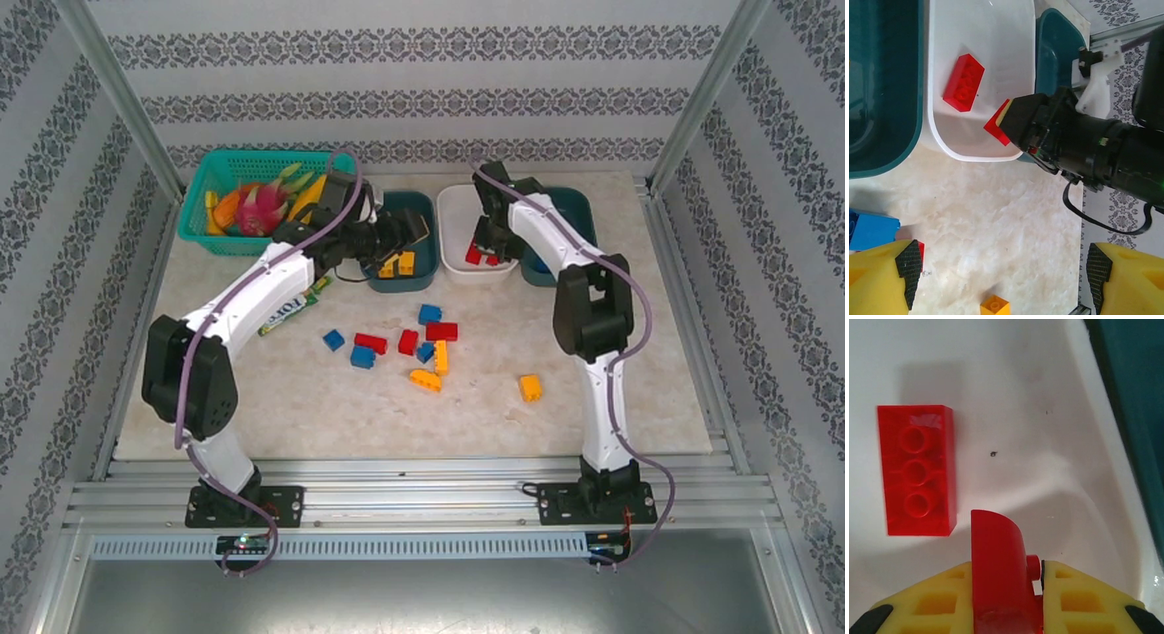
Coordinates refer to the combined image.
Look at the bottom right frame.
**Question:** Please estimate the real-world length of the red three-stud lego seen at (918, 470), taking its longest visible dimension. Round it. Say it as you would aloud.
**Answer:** Six centimetres

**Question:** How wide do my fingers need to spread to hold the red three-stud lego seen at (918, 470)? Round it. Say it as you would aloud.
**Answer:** Four centimetres

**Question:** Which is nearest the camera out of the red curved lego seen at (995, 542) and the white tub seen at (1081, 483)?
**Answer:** The red curved lego

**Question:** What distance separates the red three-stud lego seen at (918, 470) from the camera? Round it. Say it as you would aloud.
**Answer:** Twelve centimetres

